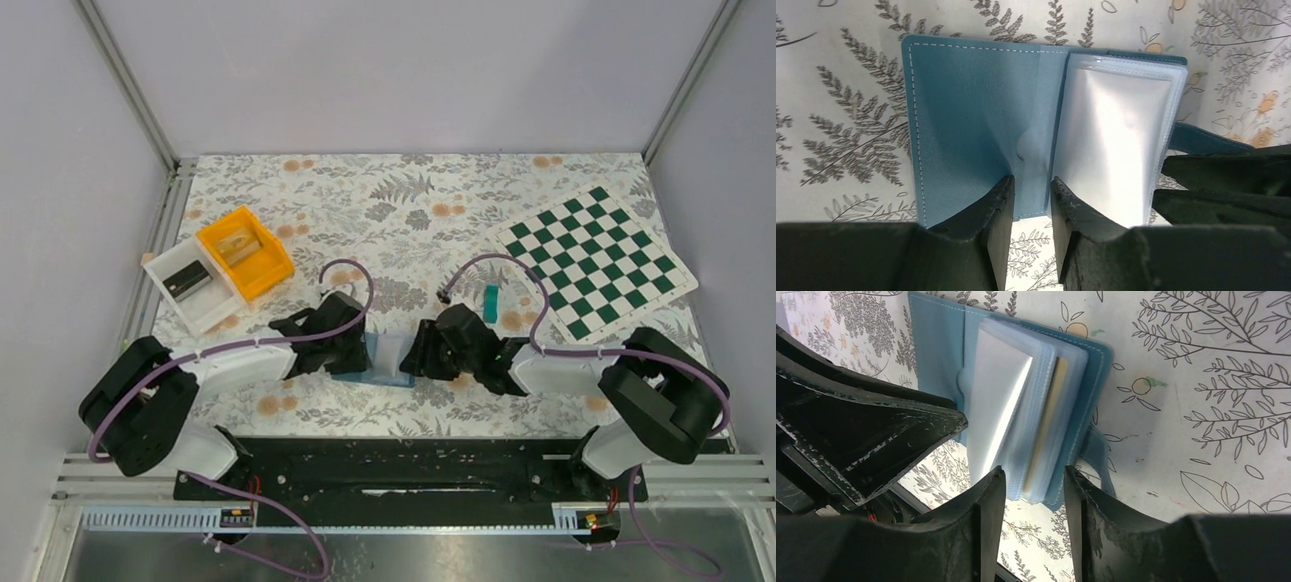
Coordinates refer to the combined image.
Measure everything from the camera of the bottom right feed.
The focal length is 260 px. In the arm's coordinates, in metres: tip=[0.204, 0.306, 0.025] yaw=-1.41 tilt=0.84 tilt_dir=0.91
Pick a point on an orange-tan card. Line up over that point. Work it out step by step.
Orange-tan card: at (1046, 415)
Going straight down, the gripper lands at: (1037, 469)
Gap right in the picture: about 0.007 m
Gap up in the picture: about 0.033 m
Picture right, in the arm's axes = (cos(yaw), sin(yaw)) = (cos(-1.41), sin(-1.41)) = (0.160, -0.987)
Picture up, in the arm's axes = (-sin(yaw), cos(yaw)) = (0.987, 0.160)
Move = gap right * picture right + gap up * picture up = 0.007 * (0.160, -0.987) + 0.033 * (0.987, 0.160) = (0.034, -0.002) m
New position = tip + move = (0.204, 0.306) + (0.034, -0.002) = (0.238, 0.304) m
Distance to move = sqrt(0.034^2 + (-0.002)^2) = 0.034 m
Already lined up (within 0.02 m)? 0.034 >= 0.02, so no
